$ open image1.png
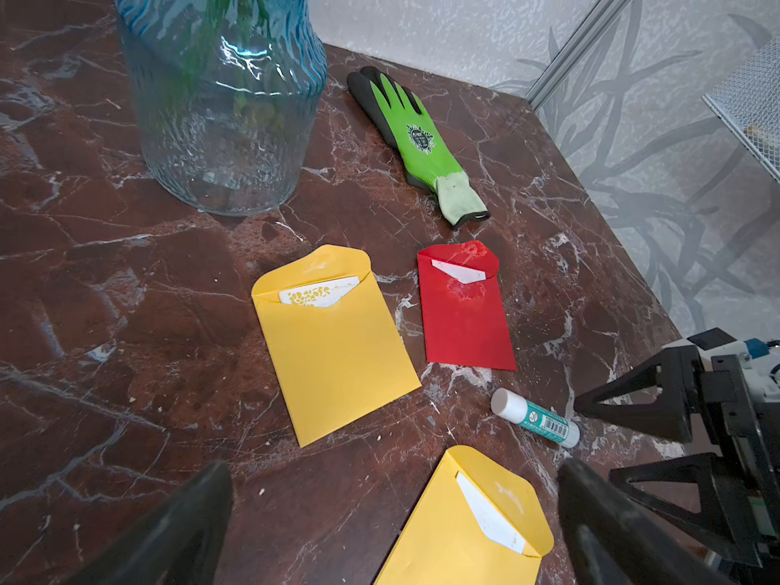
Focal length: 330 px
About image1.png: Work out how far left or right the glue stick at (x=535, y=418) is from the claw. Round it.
Right: 13 cm
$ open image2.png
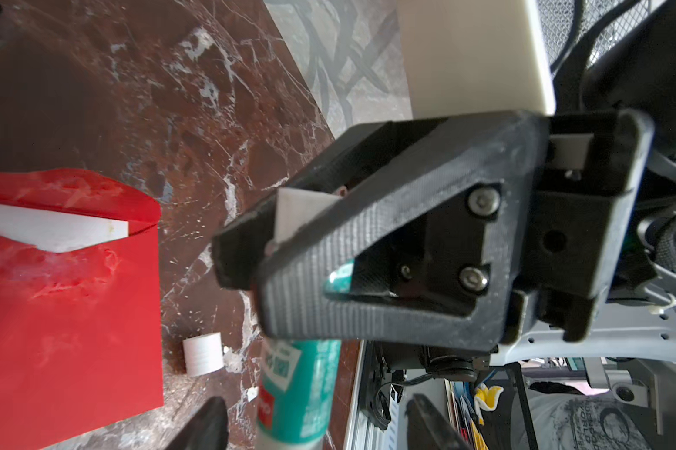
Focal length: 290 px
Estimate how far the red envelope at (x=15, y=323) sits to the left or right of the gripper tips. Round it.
Left: 14 cm
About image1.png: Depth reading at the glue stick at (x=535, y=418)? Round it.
Approx. 30 cm
